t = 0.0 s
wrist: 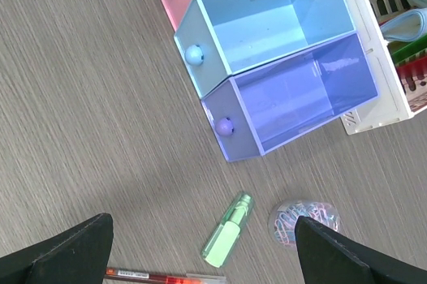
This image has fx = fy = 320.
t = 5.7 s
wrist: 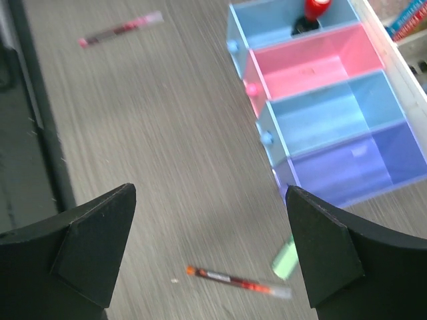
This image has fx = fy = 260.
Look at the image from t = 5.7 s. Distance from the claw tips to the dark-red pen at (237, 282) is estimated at 244 millimeters.
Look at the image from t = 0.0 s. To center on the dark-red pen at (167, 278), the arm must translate left.
